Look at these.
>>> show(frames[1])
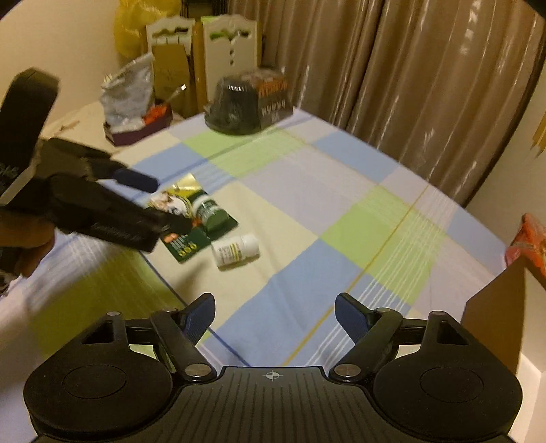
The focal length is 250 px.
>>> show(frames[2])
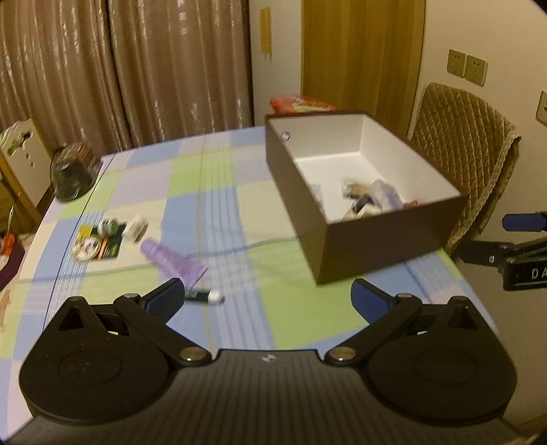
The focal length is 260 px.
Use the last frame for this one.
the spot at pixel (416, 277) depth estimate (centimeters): 32.0
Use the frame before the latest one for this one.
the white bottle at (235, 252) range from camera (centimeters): 25.3
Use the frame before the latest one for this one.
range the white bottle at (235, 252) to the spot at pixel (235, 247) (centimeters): 0.5
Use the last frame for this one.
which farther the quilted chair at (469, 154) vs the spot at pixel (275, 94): spot at pixel (275, 94)
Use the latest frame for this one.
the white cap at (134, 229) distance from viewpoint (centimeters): 39.1
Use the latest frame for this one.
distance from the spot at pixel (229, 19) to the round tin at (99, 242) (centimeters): 134.2
